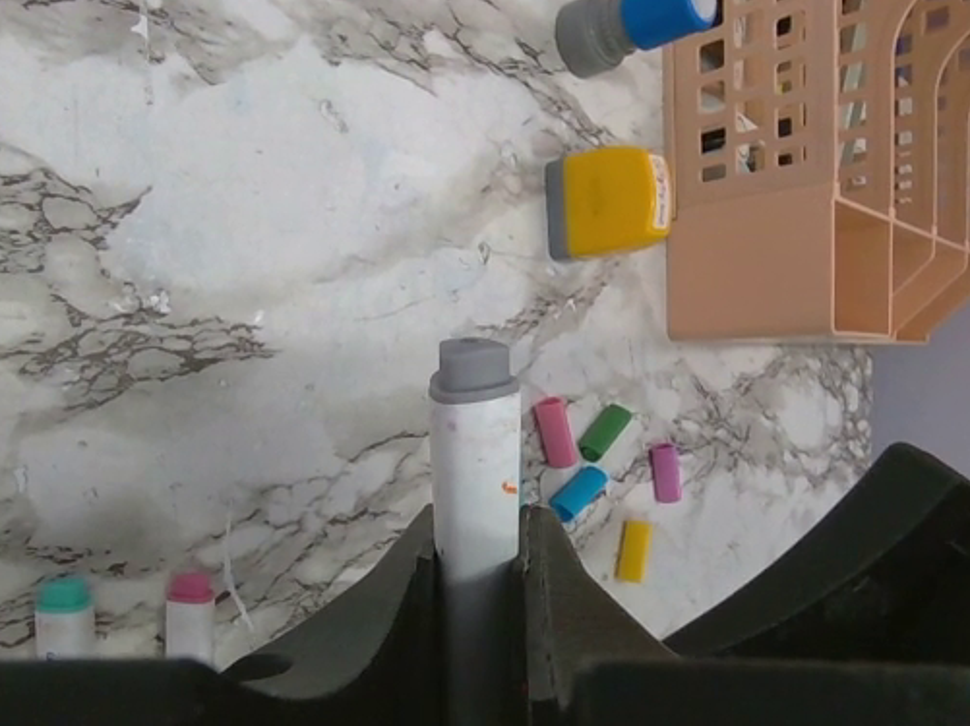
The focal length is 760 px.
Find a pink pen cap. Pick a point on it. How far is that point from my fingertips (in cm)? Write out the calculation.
Where the fingertips would meet: pixel (487, 525), depth ~ 14.9 cm
Pink pen cap: pixel (548, 411), depth ~ 32.8 cm
Ahead = object depth - fingertip depth = 32.8 - 14.9 = 17.9 cm
Right of the fingertips ~ 1.8 cm
Down from the fingertips ~ -2.7 cm
Distance = sqrt(ahead**2 + right**2 + down**2) = sqrt(17.9**2 + 1.8**2 + (-2.7)**2) = 18.2 cm
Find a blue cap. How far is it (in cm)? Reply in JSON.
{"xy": [668, 4], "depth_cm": 30.0}
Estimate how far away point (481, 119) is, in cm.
30.2
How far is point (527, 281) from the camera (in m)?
0.33
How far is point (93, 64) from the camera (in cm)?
19.9
